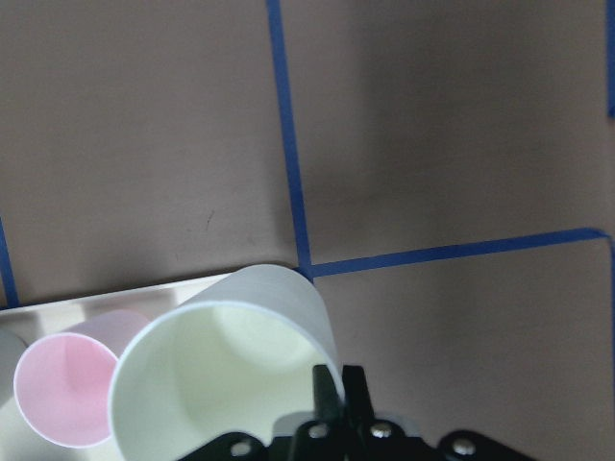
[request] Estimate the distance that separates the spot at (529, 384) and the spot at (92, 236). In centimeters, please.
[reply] 35.2 centimeters
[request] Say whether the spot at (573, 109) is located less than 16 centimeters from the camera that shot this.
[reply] no
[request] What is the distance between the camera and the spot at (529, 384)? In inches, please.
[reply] 13.5 inches
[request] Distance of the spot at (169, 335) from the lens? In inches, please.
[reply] 7.4 inches
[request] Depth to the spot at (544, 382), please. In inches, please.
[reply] 13.5 inches
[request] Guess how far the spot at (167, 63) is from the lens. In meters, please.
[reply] 0.316 meters
